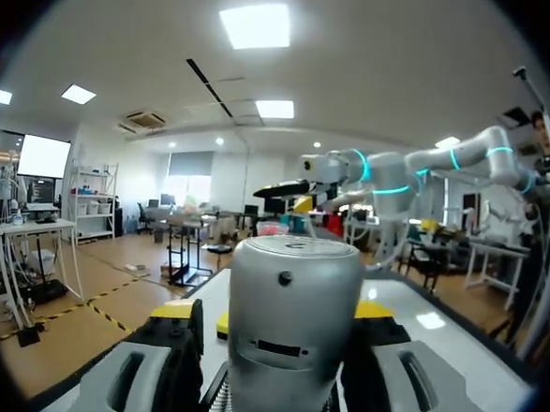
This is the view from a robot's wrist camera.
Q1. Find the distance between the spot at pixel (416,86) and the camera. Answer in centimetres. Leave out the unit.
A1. 169.4

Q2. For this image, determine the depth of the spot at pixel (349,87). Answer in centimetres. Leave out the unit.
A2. 218.6

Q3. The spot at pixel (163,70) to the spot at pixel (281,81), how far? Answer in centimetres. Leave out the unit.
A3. 158.3

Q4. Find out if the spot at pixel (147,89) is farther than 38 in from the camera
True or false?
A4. True

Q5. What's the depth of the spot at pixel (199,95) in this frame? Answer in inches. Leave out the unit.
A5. 101.0

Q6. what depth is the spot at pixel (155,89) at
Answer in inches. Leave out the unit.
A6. 86.2

